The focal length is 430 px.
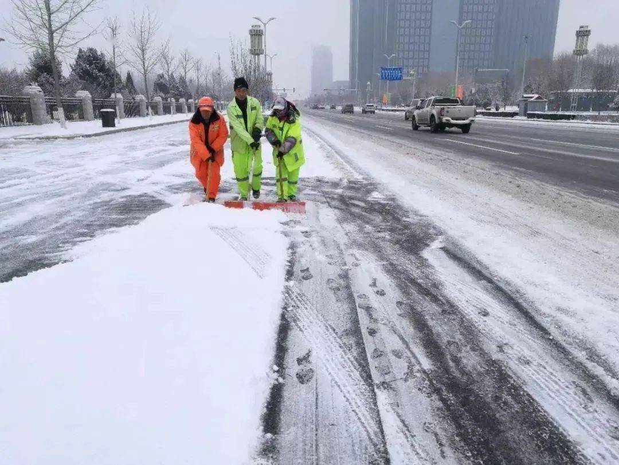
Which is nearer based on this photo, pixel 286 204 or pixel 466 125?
pixel 286 204

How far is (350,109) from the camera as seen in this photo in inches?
2474

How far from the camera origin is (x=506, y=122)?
34.4 meters

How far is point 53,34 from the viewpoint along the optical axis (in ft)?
66.7

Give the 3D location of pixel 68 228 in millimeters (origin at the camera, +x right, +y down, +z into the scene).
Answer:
(-2911, -45, 5207)

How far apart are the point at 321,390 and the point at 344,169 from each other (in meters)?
7.83

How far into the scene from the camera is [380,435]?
77.4 inches

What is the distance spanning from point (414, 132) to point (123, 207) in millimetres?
17280

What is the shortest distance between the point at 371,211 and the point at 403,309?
3.01 metres

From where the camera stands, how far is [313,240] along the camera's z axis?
185 inches

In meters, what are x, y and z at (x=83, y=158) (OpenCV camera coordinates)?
(-6.20, -2.02, 11.84)

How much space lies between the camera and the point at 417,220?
18.1ft

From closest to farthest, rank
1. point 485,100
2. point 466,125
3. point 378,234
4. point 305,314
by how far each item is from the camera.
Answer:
point 305,314 < point 378,234 < point 466,125 < point 485,100

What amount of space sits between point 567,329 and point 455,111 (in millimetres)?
19054

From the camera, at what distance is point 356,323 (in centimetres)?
296

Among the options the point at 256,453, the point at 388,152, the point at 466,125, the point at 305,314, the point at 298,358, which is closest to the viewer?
the point at 256,453

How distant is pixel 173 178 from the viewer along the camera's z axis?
8.65m

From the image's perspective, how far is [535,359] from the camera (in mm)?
2512

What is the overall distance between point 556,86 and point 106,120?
6977cm

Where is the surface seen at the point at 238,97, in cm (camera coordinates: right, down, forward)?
(-99, -187, 597)

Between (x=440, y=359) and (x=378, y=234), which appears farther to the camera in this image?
(x=378, y=234)

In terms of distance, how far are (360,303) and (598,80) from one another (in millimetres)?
67589

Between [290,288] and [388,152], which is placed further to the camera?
[388,152]
